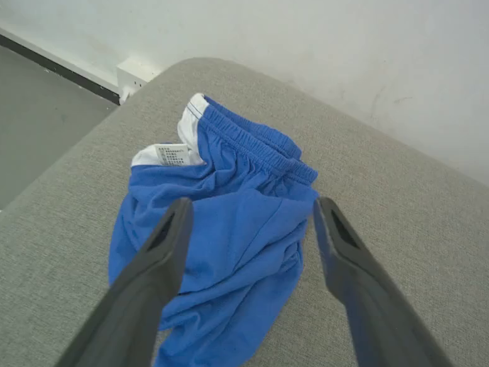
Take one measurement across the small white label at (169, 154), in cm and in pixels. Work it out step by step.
Real size ≈ 2.5 cm
Edges: (158, 154), (188, 154)
Size in pixels = 188 - 158 = 30 px
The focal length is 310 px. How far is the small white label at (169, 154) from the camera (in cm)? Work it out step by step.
Depth = focal length × real size / size in pixels = 310 × 2.5 / 30 = 25.8 cm
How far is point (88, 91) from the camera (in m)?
0.860
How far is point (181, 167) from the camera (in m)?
0.260
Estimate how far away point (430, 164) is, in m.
0.438
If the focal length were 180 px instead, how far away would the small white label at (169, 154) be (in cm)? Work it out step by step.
Depth = focal length × real size / size in pixels = 180 × 2.5 / 30 = 15.0 cm
